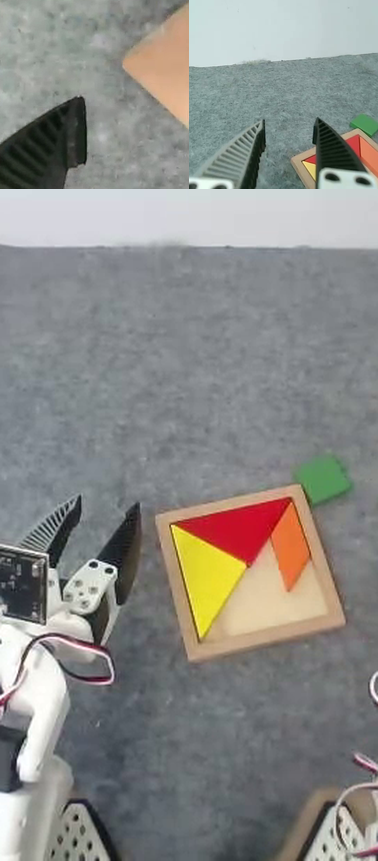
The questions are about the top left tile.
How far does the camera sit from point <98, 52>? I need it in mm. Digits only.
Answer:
146
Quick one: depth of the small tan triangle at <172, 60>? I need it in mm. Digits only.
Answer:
142
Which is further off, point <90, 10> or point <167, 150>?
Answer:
point <167, 150>
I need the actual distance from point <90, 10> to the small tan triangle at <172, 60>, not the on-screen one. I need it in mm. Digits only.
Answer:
32
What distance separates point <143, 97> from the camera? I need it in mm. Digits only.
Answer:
153
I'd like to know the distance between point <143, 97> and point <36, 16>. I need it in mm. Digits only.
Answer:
47
